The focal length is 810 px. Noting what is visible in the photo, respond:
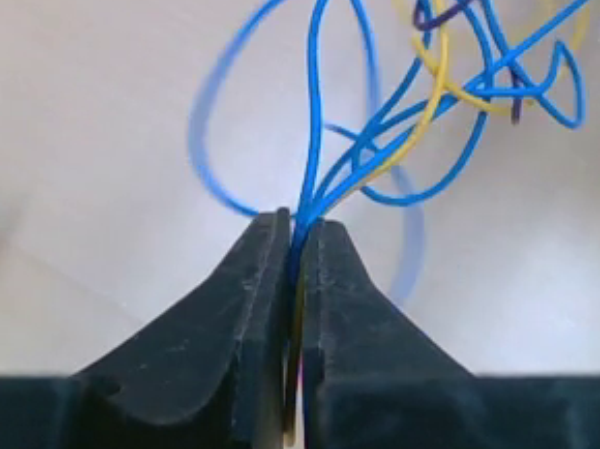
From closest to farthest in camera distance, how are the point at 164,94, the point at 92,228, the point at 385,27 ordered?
the point at 92,228, the point at 164,94, the point at 385,27

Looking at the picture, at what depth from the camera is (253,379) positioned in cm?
9.1

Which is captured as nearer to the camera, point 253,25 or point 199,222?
point 199,222

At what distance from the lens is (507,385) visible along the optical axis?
0.035 meters

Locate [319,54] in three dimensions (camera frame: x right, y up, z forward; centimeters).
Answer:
(0.8, 7.2, 34.0)

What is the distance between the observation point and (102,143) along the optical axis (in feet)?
1.030

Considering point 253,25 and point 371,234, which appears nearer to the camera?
point 371,234

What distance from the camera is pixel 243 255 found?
4.81 inches

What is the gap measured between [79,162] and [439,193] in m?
0.142

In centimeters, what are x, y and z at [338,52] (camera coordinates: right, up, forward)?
(1.6, 7.4, 34.2)

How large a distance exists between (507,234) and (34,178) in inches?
7.29

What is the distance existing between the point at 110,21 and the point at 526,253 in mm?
194

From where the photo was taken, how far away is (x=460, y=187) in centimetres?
33.0

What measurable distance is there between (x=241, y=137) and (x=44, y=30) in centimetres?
9.2

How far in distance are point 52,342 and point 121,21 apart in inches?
5.22

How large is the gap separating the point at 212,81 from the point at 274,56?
0.029m

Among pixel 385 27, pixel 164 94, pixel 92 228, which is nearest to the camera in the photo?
pixel 92 228

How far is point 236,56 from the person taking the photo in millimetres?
335

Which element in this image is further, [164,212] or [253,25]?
[253,25]

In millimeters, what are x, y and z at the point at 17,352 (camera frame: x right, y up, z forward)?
(-96, -43, 284)

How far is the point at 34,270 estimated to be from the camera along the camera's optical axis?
29.4 cm

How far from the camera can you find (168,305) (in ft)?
0.976

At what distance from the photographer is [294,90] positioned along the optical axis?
1.094ft
